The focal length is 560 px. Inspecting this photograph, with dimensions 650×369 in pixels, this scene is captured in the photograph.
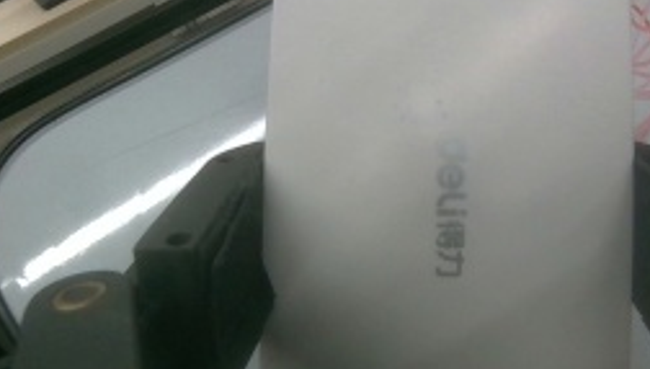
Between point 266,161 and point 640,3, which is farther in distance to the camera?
point 640,3

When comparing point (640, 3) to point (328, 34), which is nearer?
point (328, 34)

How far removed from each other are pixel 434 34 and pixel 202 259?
5.0cm

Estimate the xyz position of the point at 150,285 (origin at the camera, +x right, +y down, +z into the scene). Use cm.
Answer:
(-2.1, 1.2, 7.3)

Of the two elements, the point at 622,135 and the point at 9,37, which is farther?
the point at 9,37

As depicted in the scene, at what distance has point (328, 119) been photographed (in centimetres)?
9.1

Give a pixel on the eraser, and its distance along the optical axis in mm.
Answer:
(447,145), 88 mm

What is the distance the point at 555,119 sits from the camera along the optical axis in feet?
0.283

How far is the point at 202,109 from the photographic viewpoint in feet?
0.521

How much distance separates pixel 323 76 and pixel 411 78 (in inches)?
0.56

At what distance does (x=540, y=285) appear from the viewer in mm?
88

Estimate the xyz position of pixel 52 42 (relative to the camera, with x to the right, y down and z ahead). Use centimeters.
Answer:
(-55.4, -29.4, 119.5)

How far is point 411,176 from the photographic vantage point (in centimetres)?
8.9

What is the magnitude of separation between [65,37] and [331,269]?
1.264 meters

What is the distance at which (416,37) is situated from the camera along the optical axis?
0.292 ft

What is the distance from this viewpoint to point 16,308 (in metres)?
0.149

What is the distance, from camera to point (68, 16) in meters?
1.194

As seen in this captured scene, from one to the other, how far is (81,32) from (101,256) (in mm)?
1183
